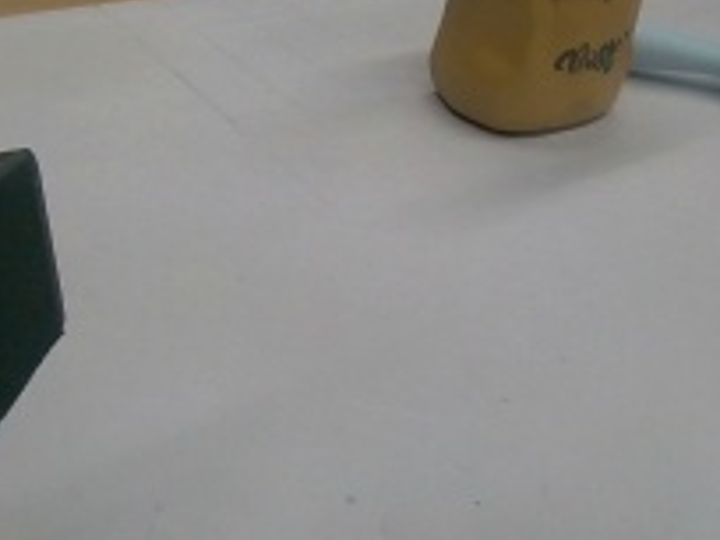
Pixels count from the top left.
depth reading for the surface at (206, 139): 290mm
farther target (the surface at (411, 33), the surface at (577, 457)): the surface at (411, 33)
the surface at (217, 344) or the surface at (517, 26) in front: the surface at (217, 344)
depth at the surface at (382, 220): 252mm
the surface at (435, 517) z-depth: 165mm
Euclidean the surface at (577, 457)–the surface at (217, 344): 94mm
